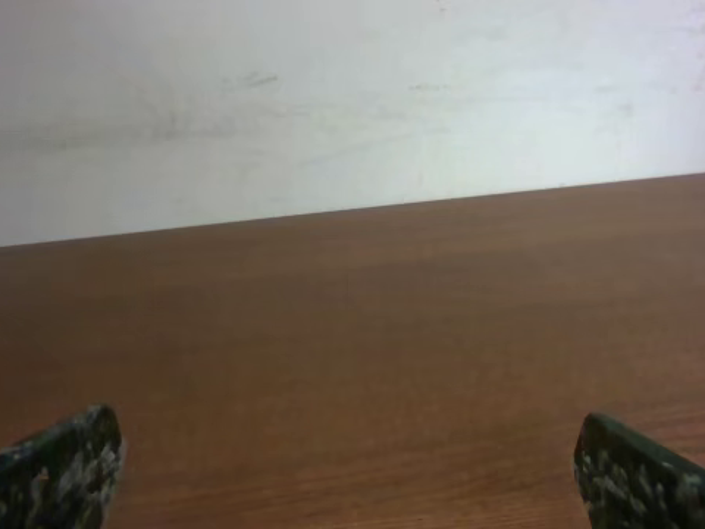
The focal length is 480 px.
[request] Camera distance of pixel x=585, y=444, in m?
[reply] around 0.094 metres
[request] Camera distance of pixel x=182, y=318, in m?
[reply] around 0.441 metres
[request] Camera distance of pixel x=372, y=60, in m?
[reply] around 0.548 metres
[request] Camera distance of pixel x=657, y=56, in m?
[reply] around 0.569 metres
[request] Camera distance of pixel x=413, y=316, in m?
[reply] around 0.411 metres
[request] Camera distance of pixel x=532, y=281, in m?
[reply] around 0.443 metres
